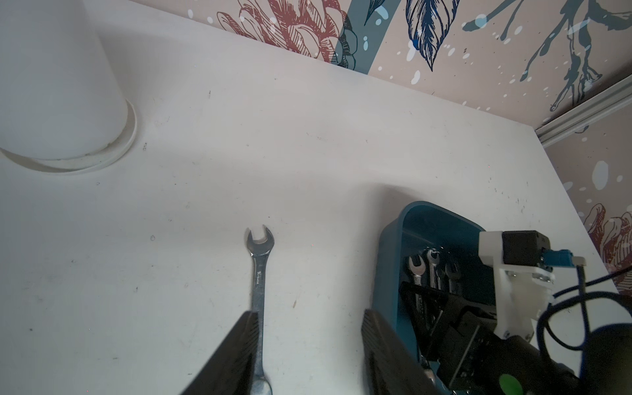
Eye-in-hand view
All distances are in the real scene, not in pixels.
Euclidean distance pixel <566, 332> to pixel <531, 112>: 50.9 cm.
viewer distance to pixel <291, 210>: 29.9 cm.
pixel <543, 245> observed depth: 19.2 cm.
range to pixel <566, 332>: 35.9 cm.
distance from camera to pixel <523, 224>: 43.6 cm.
